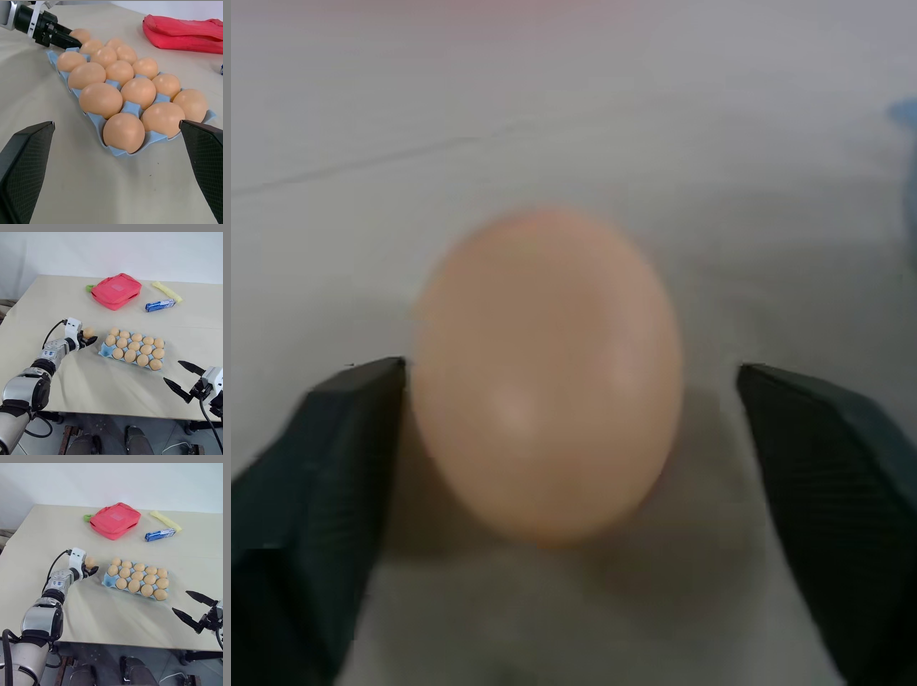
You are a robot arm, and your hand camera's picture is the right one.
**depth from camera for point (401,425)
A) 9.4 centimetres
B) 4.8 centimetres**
A

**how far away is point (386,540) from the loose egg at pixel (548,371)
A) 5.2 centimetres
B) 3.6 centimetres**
B

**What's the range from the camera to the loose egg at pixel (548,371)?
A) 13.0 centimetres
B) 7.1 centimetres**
B

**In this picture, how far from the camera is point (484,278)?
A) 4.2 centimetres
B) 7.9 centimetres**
B

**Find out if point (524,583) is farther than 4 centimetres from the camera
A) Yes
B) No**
A

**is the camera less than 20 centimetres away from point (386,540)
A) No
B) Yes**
B

